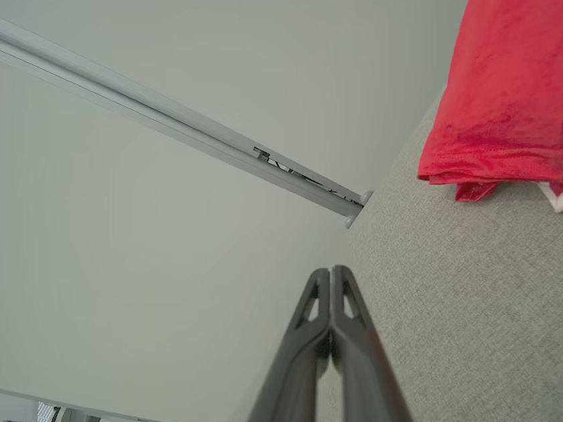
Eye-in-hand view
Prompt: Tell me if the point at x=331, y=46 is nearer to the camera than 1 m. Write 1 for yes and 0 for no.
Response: 1

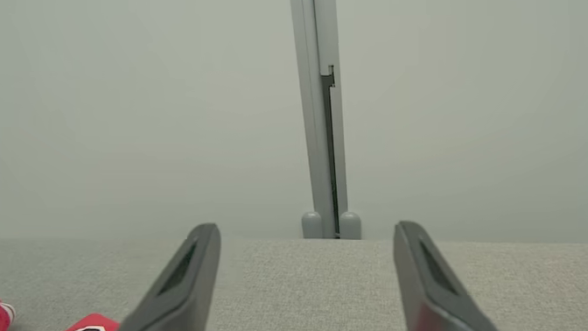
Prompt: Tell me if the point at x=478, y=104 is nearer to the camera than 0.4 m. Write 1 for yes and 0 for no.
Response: 0

